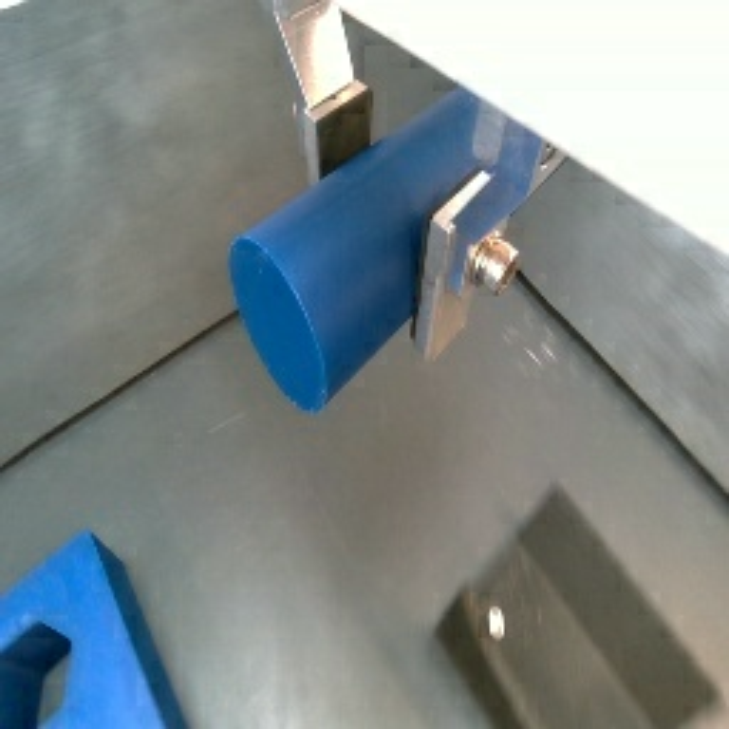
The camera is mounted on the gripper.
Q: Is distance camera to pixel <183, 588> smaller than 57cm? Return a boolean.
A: True
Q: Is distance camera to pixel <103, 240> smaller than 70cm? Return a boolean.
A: True
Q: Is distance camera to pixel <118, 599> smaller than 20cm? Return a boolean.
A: False
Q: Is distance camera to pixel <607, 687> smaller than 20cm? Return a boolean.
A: False
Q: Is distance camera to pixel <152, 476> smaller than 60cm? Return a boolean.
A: True
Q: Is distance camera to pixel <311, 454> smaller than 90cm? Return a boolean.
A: True
